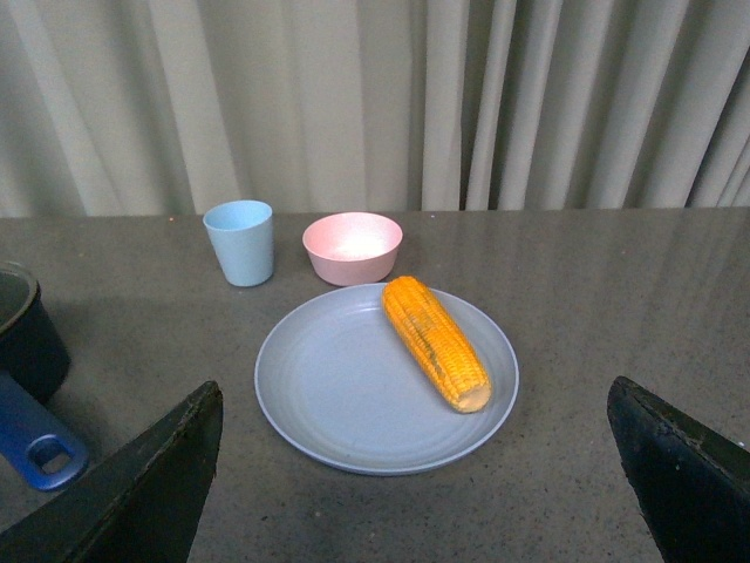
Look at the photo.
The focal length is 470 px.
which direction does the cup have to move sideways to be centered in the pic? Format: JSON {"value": "right"}
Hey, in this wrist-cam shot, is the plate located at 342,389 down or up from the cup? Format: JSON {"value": "down"}
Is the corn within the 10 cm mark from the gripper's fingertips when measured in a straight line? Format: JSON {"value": false}
